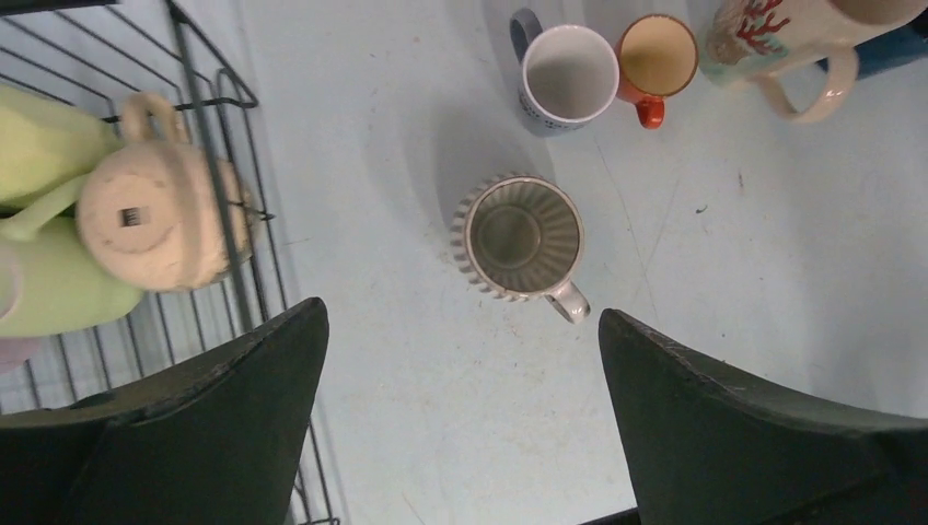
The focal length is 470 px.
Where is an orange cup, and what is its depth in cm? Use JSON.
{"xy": [656, 48], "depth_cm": 38.8}
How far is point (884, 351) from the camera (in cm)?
44.6
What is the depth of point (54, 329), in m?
0.290
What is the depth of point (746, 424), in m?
0.072
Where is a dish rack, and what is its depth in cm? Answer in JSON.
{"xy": [85, 55], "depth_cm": 38.1}
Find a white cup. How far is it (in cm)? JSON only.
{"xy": [568, 86], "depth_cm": 37.4}
